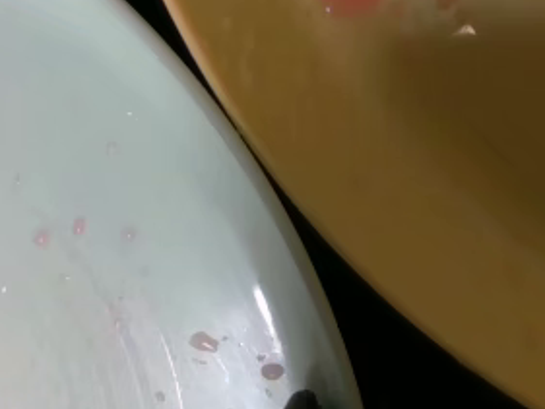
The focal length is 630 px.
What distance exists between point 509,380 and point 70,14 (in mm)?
76

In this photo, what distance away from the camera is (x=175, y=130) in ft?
0.295

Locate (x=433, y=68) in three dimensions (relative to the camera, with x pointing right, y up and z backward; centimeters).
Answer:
(1.9, 1.6, -7.3)

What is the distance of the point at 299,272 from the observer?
87 millimetres

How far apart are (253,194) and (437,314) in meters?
0.030

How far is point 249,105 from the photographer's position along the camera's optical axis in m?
0.073

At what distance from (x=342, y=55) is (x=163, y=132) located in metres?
0.030

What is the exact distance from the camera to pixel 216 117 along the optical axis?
0.087m

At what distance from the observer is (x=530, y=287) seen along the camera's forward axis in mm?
72

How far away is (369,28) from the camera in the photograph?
0.240 ft

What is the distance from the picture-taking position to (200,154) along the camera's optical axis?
0.089m

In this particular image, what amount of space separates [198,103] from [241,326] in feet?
0.108

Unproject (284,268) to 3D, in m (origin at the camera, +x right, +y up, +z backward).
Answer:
(0.002, -0.009, -0.087)

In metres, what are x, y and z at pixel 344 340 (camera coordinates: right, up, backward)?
(0.011, -0.020, -0.090)

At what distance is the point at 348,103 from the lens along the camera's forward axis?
7.4 cm

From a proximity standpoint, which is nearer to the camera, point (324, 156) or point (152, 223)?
point (324, 156)

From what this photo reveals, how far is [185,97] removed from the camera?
8.8 centimetres

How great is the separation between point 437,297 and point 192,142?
40mm

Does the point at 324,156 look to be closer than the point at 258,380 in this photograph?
Yes
